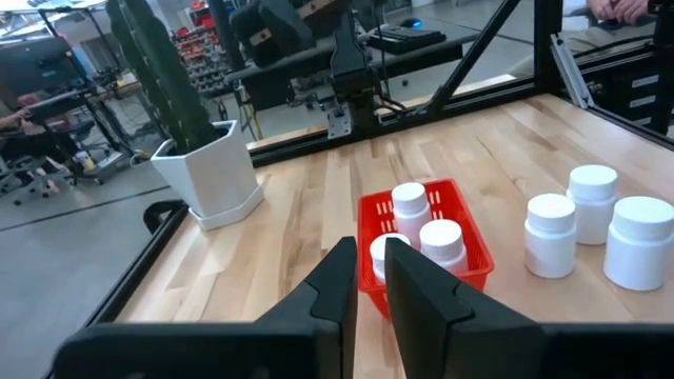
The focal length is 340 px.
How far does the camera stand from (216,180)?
1.716ft

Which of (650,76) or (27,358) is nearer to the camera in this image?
(650,76)

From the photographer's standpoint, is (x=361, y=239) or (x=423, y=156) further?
(x=423, y=156)

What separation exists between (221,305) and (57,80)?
13.597 ft

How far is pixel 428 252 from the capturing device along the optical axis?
29.4 cm

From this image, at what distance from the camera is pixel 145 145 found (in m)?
3.751

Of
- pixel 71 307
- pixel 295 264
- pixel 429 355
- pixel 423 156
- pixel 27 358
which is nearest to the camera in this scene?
pixel 429 355

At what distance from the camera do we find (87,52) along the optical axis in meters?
3.506

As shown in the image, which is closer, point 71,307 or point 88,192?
point 71,307

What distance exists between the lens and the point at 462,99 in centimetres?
69.9

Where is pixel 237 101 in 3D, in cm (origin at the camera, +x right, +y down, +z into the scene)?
(-33.6, -29.7, 111.6)

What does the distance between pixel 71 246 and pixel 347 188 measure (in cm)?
293.5

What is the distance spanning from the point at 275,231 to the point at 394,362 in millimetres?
279

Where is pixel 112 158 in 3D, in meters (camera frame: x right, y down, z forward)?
(-2.460, -0.362, 3.651)

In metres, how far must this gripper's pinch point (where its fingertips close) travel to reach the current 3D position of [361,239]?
0.239

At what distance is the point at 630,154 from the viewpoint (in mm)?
429

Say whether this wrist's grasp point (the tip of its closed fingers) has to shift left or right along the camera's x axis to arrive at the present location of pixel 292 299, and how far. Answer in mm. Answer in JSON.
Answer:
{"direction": "left", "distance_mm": 19}

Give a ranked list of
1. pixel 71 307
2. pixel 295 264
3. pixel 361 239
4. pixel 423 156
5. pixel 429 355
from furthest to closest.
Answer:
1. pixel 71 307
2. pixel 423 156
3. pixel 295 264
4. pixel 361 239
5. pixel 429 355

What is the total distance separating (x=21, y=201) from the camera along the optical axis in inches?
148.11

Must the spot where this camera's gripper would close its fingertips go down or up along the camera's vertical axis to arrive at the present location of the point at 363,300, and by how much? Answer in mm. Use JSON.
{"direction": "down", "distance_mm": 93}

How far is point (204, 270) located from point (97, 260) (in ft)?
7.785

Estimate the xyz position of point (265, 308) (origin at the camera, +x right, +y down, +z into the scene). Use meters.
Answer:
(-0.083, 0.131, 0.381)

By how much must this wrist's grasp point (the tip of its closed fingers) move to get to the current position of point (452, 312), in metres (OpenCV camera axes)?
(0.010, 0.003, -0.048)

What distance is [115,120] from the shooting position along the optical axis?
3.612 metres

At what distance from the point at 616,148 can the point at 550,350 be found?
54.1 centimetres

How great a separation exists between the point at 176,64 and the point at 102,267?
2.257 meters

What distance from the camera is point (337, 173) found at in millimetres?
612
